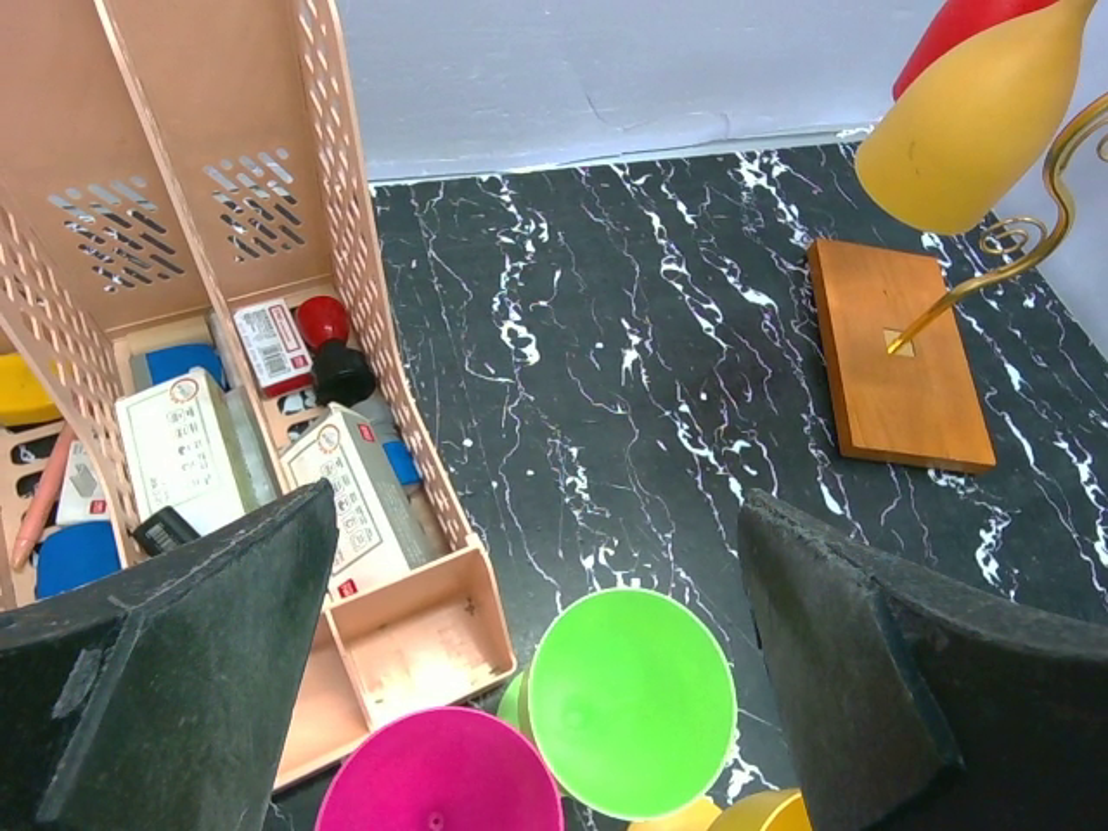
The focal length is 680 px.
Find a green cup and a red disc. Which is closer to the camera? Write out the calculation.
Green cup: pixel (625, 702), depth ≈ 31.8 cm
Red disc: pixel (321, 315), depth ≈ 47.0 cm
Compare the depths: 31.8 < 47.0
Closer to the camera: green cup
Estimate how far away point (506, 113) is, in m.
0.593
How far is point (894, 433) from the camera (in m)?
0.519
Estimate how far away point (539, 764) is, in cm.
24.6
